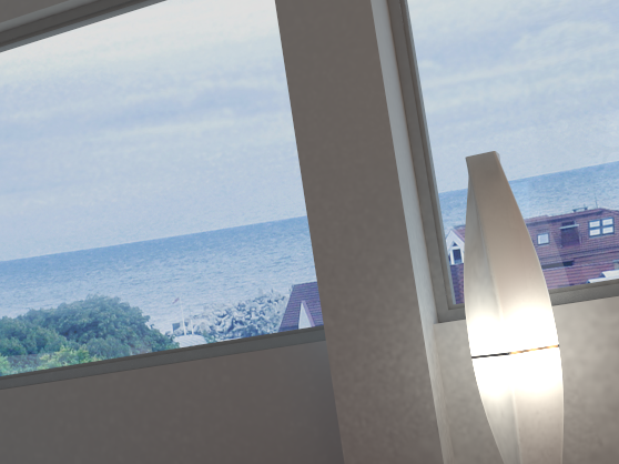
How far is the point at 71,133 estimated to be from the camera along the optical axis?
485cm

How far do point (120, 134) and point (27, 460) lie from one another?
1.65 meters

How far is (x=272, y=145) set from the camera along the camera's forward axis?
4484 mm

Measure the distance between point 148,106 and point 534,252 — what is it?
2.06 m

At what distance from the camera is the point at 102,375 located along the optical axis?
456cm

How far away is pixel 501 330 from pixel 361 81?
1187 millimetres

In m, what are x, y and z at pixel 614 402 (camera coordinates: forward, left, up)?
(3.80, -1.16, -0.65)

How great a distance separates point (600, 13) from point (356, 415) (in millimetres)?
1868

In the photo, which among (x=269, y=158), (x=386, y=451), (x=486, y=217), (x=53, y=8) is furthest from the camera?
(x=53, y=8)

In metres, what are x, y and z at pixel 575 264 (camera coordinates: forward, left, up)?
(4.01, -1.06, -0.13)

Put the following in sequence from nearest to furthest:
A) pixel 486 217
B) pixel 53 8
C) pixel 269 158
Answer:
1. pixel 486 217
2. pixel 269 158
3. pixel 53 8

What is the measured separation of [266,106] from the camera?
451cm

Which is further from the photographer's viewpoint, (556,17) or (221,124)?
(221,124)

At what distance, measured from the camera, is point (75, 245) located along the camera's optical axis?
480 centimetres

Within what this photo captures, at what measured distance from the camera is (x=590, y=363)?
3.84 meters

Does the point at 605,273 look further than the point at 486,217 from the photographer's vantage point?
Yes

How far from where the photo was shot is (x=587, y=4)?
13.4 feet

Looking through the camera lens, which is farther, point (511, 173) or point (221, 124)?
point (221, 124)

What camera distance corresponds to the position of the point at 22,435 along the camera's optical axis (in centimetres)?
468

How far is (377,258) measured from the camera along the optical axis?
3.94m

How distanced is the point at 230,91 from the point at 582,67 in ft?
5.07

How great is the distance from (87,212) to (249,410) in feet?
4.29

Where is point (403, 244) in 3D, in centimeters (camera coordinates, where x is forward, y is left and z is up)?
(391, -37, -5)
